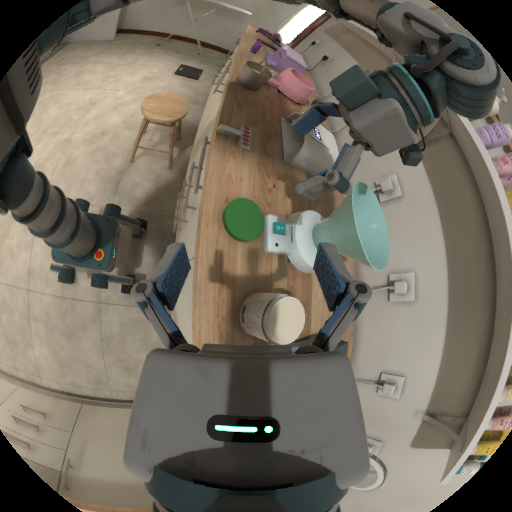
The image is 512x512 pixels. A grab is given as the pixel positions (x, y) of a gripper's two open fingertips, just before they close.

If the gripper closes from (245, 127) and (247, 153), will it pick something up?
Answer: Yes

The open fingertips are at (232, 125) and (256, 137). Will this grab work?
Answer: Yes

